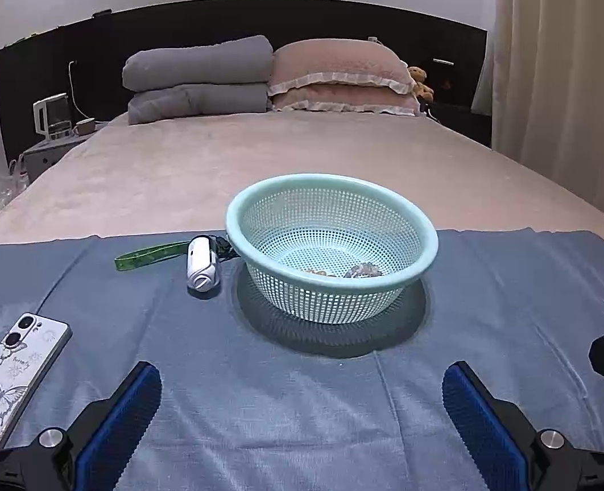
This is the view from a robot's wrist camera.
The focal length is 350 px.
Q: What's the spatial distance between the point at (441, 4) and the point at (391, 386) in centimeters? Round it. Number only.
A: 218
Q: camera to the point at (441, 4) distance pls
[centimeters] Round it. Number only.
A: 159
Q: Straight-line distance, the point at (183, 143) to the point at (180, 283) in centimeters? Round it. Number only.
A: 67
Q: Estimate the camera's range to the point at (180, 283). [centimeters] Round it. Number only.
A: 36
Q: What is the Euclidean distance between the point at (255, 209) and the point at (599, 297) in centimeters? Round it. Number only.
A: 47
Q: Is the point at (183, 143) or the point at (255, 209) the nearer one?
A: point at (255, 209)
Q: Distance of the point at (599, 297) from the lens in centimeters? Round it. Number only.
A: 35
